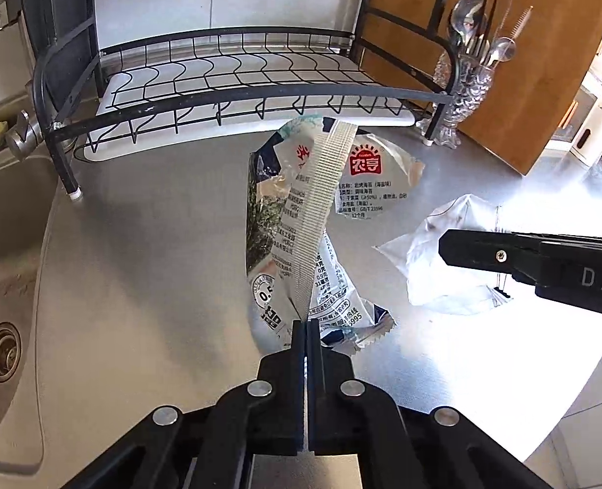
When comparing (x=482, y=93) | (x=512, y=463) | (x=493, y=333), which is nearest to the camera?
(x=512, y=463)

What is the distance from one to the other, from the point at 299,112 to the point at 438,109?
174mm

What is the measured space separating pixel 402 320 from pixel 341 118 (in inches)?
7.90

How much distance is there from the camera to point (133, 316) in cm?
16.6

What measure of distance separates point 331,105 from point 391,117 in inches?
2.86

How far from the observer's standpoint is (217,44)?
1.173 feet

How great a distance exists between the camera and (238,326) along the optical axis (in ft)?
0.571

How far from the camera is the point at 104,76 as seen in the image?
30.4 centimetres

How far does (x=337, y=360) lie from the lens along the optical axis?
92mm

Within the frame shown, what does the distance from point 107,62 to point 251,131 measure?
0.276 metres

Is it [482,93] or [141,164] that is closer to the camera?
[141,164]

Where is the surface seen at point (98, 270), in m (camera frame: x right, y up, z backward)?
(-0.144, -0.018, -0.179)

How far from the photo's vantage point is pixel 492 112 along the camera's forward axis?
338 millimetres

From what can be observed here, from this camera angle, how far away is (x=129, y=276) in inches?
7.14

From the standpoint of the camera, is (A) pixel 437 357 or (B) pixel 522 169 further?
(B) pixel 522 169

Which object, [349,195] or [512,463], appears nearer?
[512,463]

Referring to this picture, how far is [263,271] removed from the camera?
0.125 metres

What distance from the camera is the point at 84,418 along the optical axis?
119mm

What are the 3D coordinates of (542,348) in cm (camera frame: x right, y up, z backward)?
(20.8, -8.8, -18.6)

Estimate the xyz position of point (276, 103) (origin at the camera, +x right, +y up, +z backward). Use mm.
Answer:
(-24, 135, -267)

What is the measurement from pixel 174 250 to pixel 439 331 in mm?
195

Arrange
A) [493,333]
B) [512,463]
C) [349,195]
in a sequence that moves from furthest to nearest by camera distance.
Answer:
[493,333]
[349,195]
[512,463]

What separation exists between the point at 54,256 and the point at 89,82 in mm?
265
